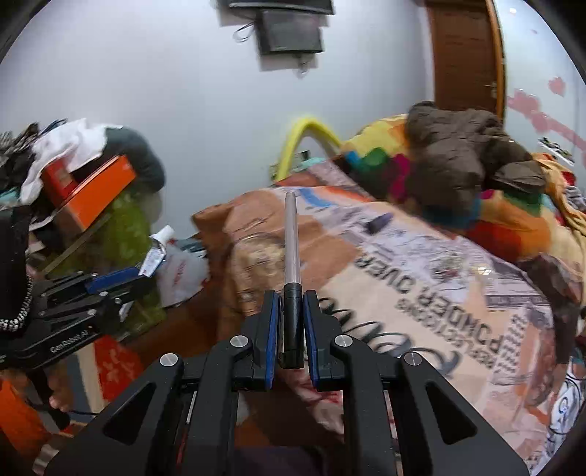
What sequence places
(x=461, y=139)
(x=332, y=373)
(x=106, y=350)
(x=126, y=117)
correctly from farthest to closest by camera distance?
(x=126, y=117) > (x=106, y=350) > (x=461, y=139) > (x=332, y=373)

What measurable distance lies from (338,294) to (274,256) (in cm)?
14.6

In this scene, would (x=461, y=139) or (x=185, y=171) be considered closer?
(x=461, y=139)

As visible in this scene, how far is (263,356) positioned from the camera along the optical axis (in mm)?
72

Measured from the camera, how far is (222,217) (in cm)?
53.1

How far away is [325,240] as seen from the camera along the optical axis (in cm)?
46.8

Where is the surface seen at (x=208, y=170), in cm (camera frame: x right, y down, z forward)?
(-41.7, -38.4, 111.8)

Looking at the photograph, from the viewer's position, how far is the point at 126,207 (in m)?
0.606

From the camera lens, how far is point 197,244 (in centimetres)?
116.5

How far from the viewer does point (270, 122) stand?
1167 mm

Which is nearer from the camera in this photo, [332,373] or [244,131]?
[332,373]

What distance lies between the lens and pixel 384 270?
38.1 cm

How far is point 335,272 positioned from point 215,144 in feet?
3.234

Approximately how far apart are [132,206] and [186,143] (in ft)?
1.472

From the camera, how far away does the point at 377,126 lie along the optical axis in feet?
2.490

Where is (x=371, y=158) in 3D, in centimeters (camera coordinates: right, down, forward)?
(30.4, -29.7, 72.0)

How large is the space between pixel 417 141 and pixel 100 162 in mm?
1010

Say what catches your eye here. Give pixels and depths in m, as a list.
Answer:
- pen (291, 271): 0.134 m
